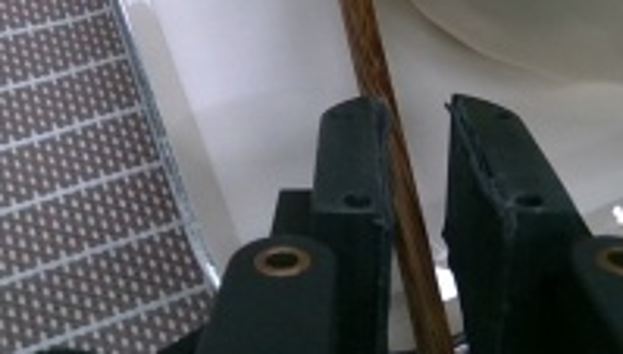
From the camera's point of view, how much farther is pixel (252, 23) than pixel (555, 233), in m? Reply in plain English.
The extra depth of pixel (252, 23) over pixel (555, 233) is 0.075 metres.

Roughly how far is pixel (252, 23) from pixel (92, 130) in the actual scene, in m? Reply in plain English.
The Euclidean distance from pixel (252, 23) to pixel (92, 130) measures 0.040 metres.

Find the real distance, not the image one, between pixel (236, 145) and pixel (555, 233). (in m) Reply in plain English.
Pixel (555, 233) lies at a distance from pixel (236, 145) of about 0.075 metres.

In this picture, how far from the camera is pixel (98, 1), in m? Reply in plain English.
In camera coordinates, pixel (98, 1) has a depth of 0.145 metres.

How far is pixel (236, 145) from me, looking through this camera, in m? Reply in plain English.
Pixel (236, 145) lies at roughly 0.132 metres from the camera.

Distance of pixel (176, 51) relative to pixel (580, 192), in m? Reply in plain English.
The estimated distance from pixel (176, 51) to pixel (580, 192) is 0.087 metres.

